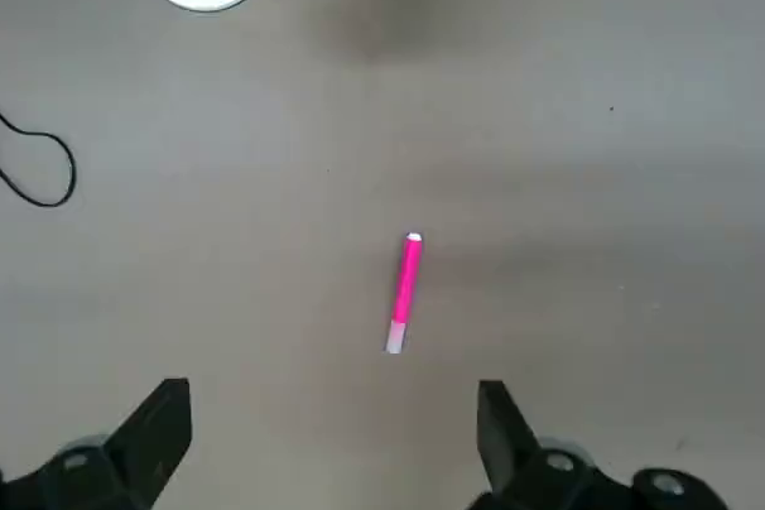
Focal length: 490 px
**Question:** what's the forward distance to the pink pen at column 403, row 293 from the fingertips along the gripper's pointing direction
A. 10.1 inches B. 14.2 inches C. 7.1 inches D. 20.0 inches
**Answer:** B

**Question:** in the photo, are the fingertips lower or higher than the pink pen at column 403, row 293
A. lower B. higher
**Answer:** A

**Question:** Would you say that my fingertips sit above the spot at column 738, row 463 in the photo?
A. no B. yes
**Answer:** B

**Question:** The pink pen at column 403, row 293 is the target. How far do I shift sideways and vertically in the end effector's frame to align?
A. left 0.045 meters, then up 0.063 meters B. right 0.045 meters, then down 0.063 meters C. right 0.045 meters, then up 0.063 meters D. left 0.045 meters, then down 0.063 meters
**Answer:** B

